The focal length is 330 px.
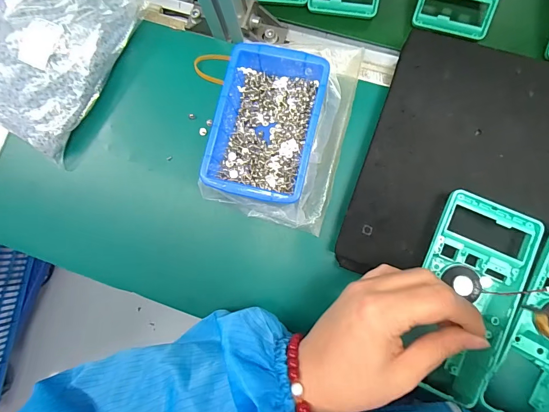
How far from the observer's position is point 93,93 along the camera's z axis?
368mm

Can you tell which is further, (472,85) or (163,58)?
(163,58)

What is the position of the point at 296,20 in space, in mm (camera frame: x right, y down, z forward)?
(26, -220, 377)

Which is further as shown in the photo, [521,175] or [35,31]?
[35,31]

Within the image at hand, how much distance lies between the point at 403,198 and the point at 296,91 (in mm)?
156

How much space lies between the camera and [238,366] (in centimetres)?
22.5

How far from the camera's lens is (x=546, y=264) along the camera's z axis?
0.925 feet

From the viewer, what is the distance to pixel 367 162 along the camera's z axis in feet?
1.066

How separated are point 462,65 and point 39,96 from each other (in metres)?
0.447

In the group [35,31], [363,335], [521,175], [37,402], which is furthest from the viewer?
[35,31]

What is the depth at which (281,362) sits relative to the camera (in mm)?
251

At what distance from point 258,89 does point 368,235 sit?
19.2 cm

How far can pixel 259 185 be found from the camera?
1.116ft

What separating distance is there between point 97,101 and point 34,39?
0.082 metres

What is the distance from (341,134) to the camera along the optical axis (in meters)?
0.347

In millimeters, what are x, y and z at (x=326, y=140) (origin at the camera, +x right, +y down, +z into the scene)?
(56, -72, 351)

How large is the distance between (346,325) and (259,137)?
21.3 cm

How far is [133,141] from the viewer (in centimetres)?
37.6

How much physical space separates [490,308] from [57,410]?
355 millimetres

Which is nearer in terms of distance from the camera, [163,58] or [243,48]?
[243,48]

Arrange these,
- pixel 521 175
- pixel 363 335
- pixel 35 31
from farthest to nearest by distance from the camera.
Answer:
pixel 35 31, pixel 521 175, pixel 363 335

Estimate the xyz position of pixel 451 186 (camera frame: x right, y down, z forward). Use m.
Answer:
(0.170, -0.020, 0.313)

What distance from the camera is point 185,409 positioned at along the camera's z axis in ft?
0.809
